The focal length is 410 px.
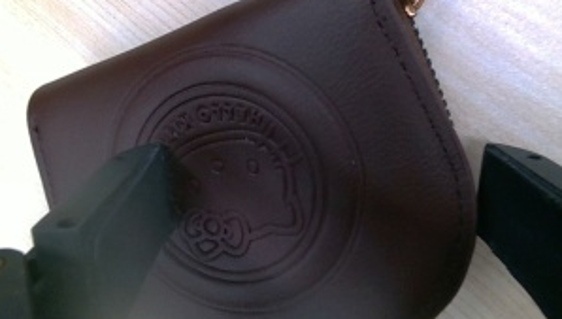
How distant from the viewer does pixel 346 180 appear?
3.48 inches

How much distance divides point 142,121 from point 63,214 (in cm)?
3.6

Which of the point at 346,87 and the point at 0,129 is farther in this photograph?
the point at 0,129

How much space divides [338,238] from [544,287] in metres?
0.039

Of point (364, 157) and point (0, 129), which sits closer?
point (364, 157)

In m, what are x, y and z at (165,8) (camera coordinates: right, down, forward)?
(-0.034, -0.044, 0.118)

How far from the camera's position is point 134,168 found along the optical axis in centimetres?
7.7

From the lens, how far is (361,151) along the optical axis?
0.086 m

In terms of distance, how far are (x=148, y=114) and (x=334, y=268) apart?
0.184ft

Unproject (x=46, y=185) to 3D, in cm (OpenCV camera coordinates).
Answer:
(-6.3, 0.7, 11.1)

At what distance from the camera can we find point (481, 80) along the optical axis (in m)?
0.101

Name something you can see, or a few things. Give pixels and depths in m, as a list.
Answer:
- small dark-brown leather coin pouch (263, 195): 0.094 m

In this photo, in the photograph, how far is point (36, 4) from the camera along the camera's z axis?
0.130m

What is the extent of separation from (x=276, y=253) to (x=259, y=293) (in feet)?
0.038

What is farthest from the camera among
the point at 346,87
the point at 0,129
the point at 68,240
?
the point at 0,129

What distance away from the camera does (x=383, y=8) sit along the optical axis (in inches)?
3.11

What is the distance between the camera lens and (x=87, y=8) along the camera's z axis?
0.410ft

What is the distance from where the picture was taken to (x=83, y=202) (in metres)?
0.068
